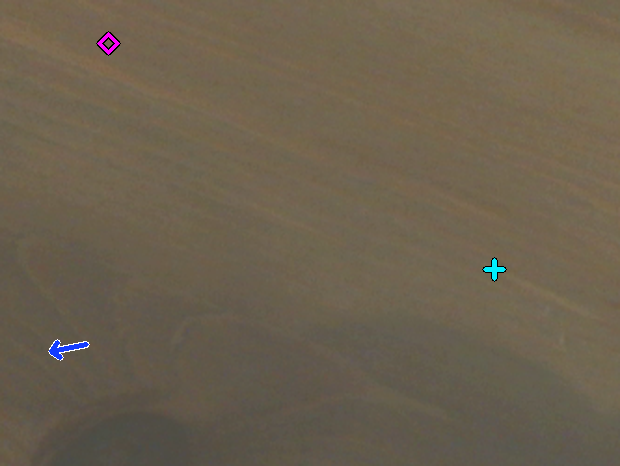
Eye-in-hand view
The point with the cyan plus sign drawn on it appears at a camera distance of 247 mm.
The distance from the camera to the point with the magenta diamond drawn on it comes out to 267 mm.
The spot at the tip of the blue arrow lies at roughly 242 mm from the camera.
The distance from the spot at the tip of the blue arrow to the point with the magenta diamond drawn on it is 74 mm.
